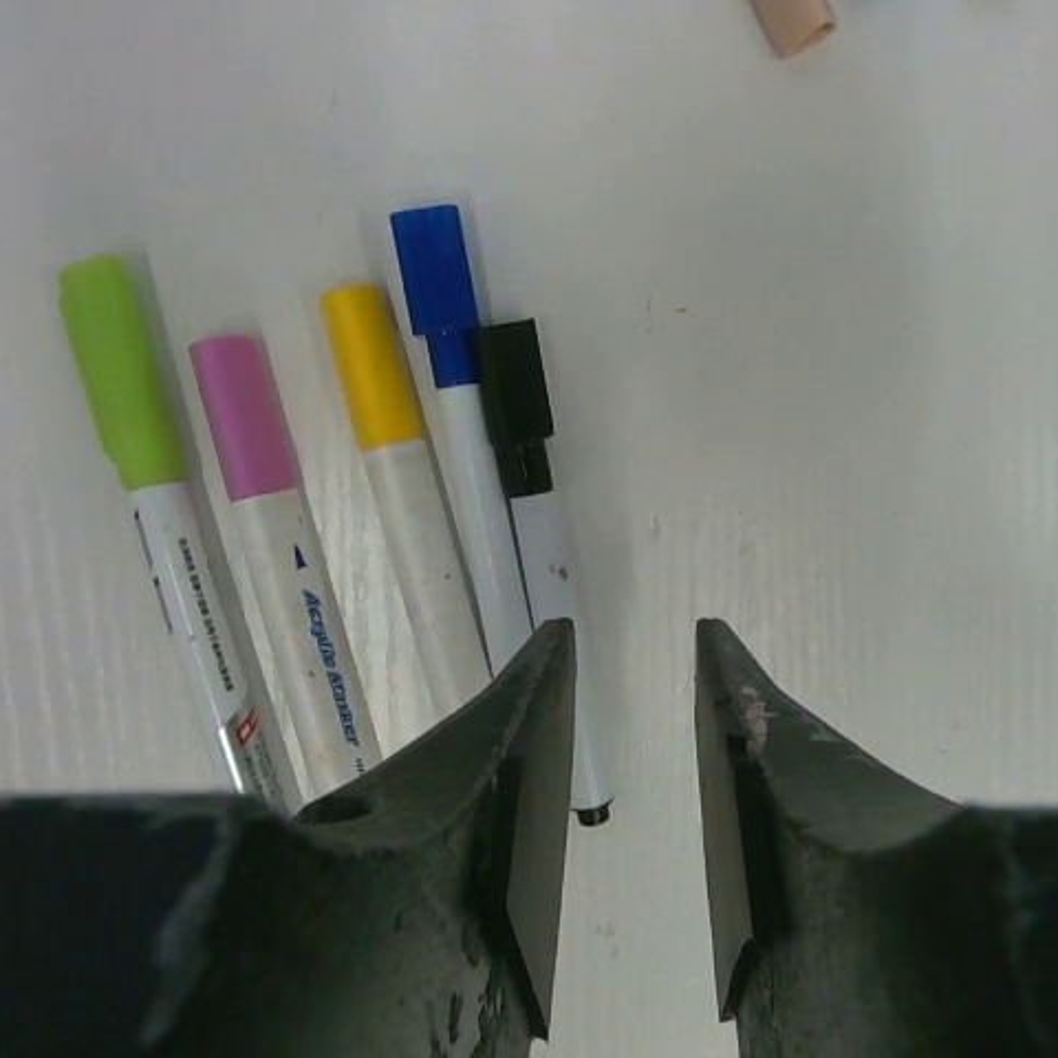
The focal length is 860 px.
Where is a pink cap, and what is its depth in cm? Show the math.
Pixel: (247, 428)
Endpoints: (223, 335), (266, 492)
Size in pixels = sqrt((266 - 223)**2 + (492 - 335)**2) = 163 px
Actual size ~ 3.0 cm
Depth = focal length * actual size / size in pixels = 860 * 3.0 / 163 = 15.8 cm
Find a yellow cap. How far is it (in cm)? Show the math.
Pixel: (384, 413)
Endpoints: (351, 288), (393, 443)
Size in pixels = sqrt((393 - 351)**2 + (443 - 288)**2) = 161 px
Actual size ~ 3.0 cm
Depth = focal length * actual size / size in pixels = 860 * 3.0 / 161 = 16.0 cm
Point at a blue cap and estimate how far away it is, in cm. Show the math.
Pixel: (428, 236)
Endpoints: (423, 211), (458, 384)
Size in pixels = sqrt((458 - 423)**2 + (384 - 211)**2) = 177 px
Actual size ~ 3.2 cm
Depth = focal length * actual size / size in pixels = 860 * 3.2 / 177 = 15.5 cm
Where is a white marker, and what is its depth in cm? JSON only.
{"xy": [512, 369], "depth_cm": 16.4}
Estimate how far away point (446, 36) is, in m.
0.166
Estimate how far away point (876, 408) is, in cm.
18.6
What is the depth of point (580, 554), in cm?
17.9
